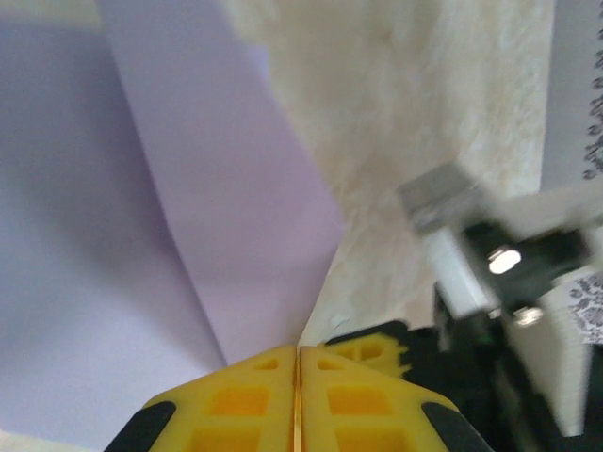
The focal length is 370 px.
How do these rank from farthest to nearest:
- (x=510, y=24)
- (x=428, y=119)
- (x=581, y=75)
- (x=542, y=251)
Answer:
1. (x=581, y=75)
2. (x=510, y=24)
3. (x=428, y=119)
4. (x=542, y=251)

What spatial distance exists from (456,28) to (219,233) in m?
0.23

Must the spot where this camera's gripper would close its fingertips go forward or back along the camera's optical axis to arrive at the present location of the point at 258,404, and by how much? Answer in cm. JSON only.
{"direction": "back", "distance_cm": 2.2}

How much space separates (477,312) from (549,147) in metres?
0.54

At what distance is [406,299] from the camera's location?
24.8 centimetres

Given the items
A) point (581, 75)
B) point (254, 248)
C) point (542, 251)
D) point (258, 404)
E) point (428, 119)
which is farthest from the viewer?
point (581, 75)

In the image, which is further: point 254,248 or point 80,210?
point 254,248

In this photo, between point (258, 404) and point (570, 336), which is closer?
point (258, 404)

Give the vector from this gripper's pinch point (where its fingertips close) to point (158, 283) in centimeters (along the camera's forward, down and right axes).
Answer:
(2.7, -1.6, -4.5)

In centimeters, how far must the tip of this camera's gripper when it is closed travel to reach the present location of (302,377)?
1.8

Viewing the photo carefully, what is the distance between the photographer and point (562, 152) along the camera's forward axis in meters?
0.52

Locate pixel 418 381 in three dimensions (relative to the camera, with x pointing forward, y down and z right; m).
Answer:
(0.124, 0.052, 0.042)

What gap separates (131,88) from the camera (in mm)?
108

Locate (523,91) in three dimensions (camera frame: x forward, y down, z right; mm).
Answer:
(386, -145, 240)

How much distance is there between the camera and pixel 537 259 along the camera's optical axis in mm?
94

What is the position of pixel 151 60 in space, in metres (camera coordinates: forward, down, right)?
(0.111, -0.051, -0.043)

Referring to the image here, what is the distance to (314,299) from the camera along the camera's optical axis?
18.0cm

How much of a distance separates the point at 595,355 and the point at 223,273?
0.14 meters

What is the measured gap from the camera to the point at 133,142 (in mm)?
110

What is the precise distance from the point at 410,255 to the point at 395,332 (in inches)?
3.90

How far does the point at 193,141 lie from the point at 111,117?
1.07 inches

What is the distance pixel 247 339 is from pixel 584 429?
0.12m

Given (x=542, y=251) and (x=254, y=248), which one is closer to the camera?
(x=542, y=251)

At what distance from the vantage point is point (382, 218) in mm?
214

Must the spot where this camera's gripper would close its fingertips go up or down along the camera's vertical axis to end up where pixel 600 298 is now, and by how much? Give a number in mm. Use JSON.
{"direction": "down", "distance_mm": 66}

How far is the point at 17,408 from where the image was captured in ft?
0.32

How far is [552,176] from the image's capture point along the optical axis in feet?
1.74
